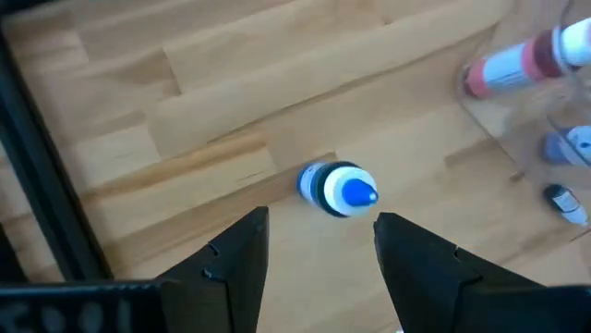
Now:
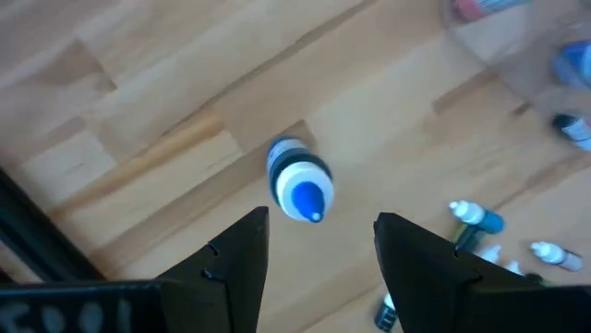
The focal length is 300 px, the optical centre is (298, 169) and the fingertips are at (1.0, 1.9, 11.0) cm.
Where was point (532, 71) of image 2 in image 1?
[525, 147]
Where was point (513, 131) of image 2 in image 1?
[511, 196]
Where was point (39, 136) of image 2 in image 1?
[99, 123]
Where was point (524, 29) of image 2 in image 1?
[519, 112]
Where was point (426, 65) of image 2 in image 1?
[440, 125]
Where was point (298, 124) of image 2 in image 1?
[330, 154]
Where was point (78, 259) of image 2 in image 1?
[95, 248]
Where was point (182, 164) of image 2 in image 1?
[219, 171]
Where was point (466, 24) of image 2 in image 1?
[474, 100]
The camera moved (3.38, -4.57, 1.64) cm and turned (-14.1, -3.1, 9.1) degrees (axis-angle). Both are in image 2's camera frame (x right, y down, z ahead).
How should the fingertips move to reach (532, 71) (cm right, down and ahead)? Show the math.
Same point in image 1: (525, 147)
Lens distortion: small
Corrected for the turn = (525, 147) rotated by (14.1, 3.1, -9.1) degrees = (555, 25)
Parallax in y = 25 − 71 = -46 px
Pixels from centre = 25 − 169 = -144 px
Depth = (focal length × move down − pixels from centre × move ahead) / parallax = (300 × (-4.57) − (-144) × 1.64) / (-46) = (-1371 − (-236.16)) / (-46) = -1134.84 / (-46) = 24.7 cm
Right of the camera ≈ 19.6 cm
Down from the camera ≈ -8.2 cm
From the fingertips = (right, down, depth) − fingertips = (19.6, -8.2, 24.7) − (1.0, 1.9, 11.0) = (18.6, -10.1, 13.7) cm
Is that point where the fingertips would close? no
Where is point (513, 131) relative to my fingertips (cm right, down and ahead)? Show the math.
Same point in image 1: (511, 196)
Lens distortion: small
Corrected for the turn = (511, 196) rotated by (14.1, 3.1, -9.1) degrees = (537, 84)
Parallax in y = 84 − 131 = -47 px
Pixels from centre = 84 − 169 = -85 px
Depth = (focal length × move down − pixels from centre × move ahead) / parallax = (300 × (-4.57) − (-85) × 1.64) / (-47) = (-1371 − (-139.4)) / (-47) = -1231.6 / (-47) = 26.2 cm
Right of the camera ≈ 19.1 cm
Down from the camera ≈ -3.4 cm
From the fingertips = (right, down, depth) − fingertips = (19.1, -3.4, 26.2) − (1.0, 1.9, 11.0) = (18.1, -5.3, 15.2) cm
Is that point where the fingertips would close? no
